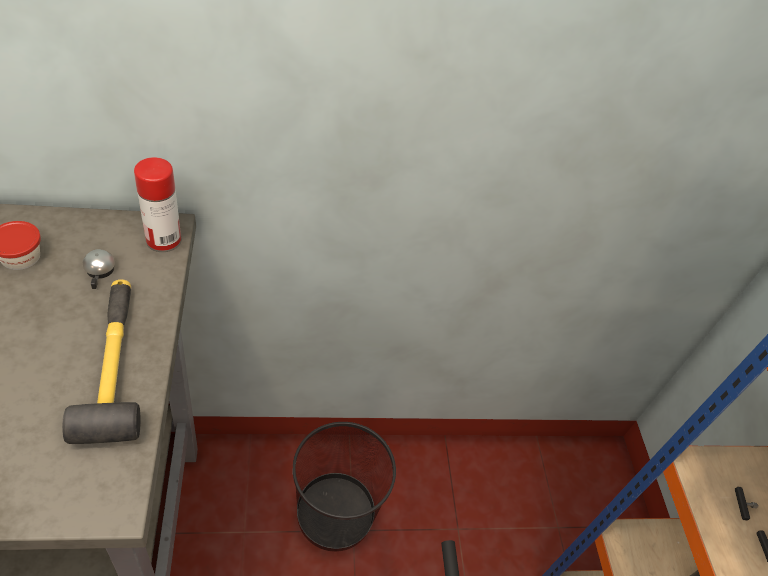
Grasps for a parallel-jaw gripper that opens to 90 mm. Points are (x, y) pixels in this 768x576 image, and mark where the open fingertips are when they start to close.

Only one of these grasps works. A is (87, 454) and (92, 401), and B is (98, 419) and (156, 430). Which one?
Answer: A

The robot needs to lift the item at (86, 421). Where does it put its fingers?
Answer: [[92, 454], [107, 400]]

